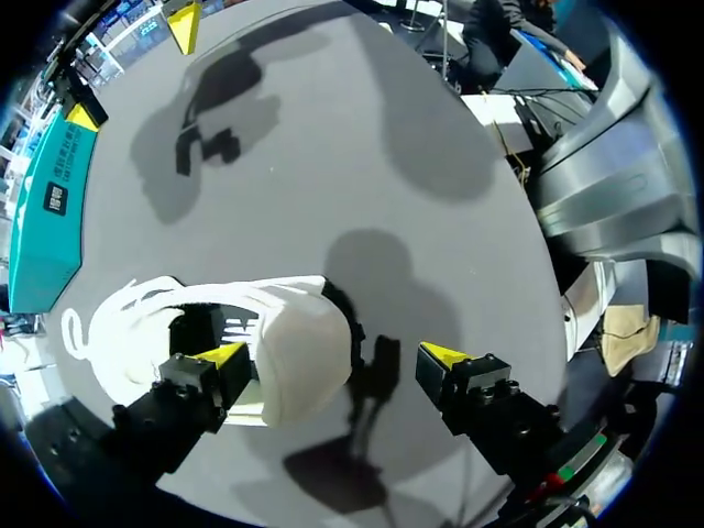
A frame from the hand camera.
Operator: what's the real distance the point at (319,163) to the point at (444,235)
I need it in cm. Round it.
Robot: It's about 13 cm.
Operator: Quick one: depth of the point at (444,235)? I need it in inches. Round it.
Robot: Looks like 8 in.
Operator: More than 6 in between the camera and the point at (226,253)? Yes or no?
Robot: yes
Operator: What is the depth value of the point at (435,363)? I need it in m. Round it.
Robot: 0.08 m from the camera.
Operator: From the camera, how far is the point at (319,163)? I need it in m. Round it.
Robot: About 0.20 m.
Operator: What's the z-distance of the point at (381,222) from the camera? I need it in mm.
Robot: The depth is 197 mm.
